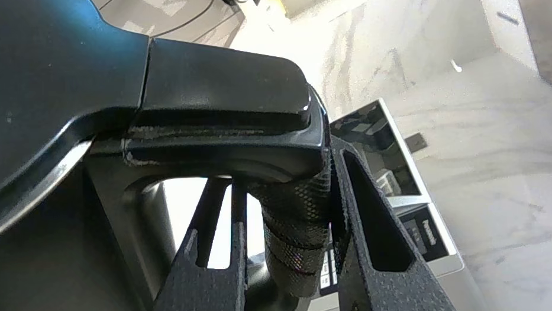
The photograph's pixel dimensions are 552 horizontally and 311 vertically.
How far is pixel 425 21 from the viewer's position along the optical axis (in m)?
1.443

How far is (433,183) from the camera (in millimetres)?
1081

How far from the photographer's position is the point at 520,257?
80.1 centimetres

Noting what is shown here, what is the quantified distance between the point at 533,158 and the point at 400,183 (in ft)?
1.909

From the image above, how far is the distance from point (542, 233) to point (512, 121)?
373mm

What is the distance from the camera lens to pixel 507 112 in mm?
1100

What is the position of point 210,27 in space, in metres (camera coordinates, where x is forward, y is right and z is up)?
(1.357, -0.237, 0.454)

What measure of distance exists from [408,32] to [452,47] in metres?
0.169

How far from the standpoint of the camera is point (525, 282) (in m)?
0.757

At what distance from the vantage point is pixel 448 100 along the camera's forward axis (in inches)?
52.94

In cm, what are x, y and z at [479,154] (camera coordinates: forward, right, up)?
(107.2, 55.8, 0.1)

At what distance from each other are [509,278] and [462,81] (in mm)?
808

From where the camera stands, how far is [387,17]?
1.443m

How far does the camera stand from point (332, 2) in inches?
67.87

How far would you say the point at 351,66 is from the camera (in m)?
1.535

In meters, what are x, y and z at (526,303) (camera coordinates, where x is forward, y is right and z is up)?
(0.729, 0.472, -0.279)
